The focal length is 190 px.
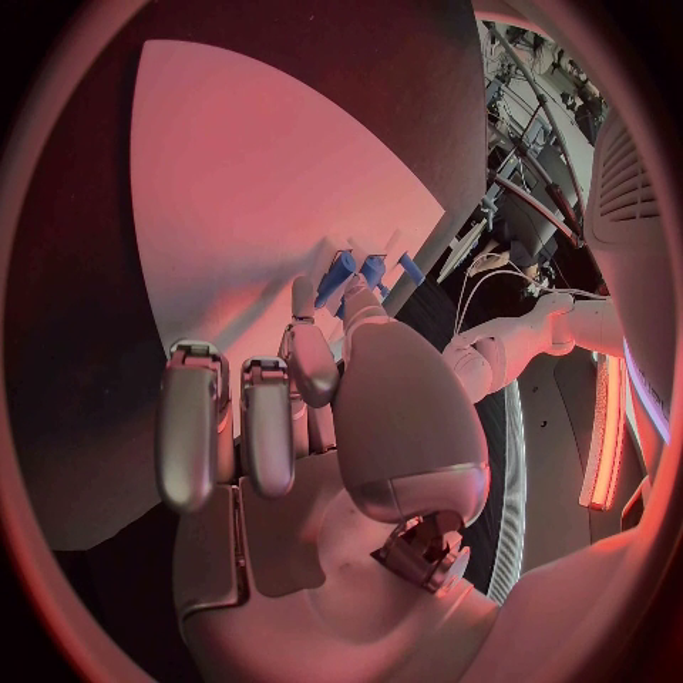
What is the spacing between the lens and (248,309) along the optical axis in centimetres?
12.3

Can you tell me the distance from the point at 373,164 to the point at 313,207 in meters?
0.051

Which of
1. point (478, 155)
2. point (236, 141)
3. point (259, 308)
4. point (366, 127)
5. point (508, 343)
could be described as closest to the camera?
point (236, 141)

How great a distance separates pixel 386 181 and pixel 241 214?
0.372 ft

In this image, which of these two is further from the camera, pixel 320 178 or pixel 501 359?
pixel 501 359

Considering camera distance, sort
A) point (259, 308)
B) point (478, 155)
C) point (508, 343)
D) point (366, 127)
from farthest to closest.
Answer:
1. point (508, 343)
2. point (478, 155)
3. point (259, 308)
4. point (366, 127)

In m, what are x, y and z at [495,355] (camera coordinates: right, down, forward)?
(0.292, 0.021, 0.278)

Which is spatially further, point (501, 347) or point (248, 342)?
point (501, 347)

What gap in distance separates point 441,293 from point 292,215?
2.452 metres

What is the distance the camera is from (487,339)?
289mm

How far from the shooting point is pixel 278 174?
74 millimetres

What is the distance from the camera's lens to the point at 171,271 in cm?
6.4

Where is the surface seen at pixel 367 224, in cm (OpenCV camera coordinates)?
(2.8, -8.2, 15.4)

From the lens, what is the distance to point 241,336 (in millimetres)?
137

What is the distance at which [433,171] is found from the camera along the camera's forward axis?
0.541 feet

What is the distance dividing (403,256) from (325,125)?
0.707 ft

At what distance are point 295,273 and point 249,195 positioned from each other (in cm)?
6.5

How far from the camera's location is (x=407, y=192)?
0.161m

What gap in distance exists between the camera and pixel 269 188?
0.076 m

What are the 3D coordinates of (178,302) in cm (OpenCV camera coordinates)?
(-8.0, -1.6, 7.7)

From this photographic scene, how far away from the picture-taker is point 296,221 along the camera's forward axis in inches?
4.02

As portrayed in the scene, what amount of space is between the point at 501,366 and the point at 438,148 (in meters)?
0.308

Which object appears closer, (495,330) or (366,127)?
(366,127)
